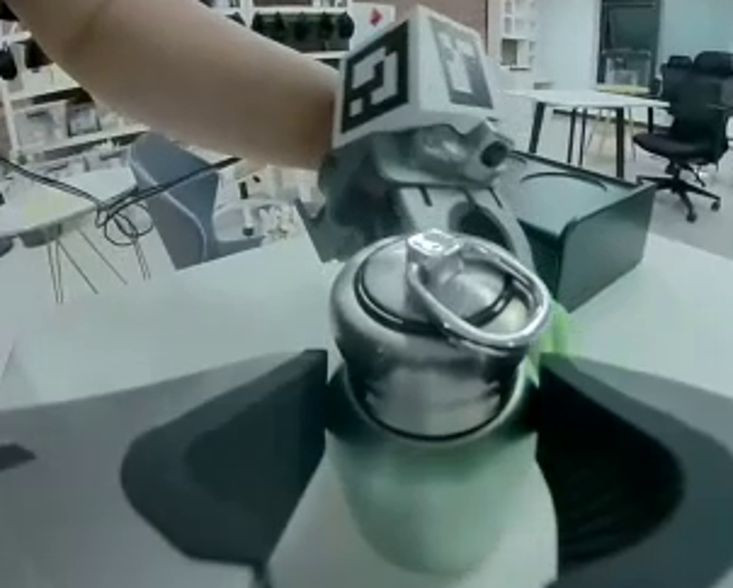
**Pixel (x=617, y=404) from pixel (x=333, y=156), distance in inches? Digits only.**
6.8

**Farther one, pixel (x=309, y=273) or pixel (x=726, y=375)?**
pixel (x=309, y=273)

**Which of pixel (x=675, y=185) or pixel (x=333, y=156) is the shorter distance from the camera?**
pixel (x=333, y=156)

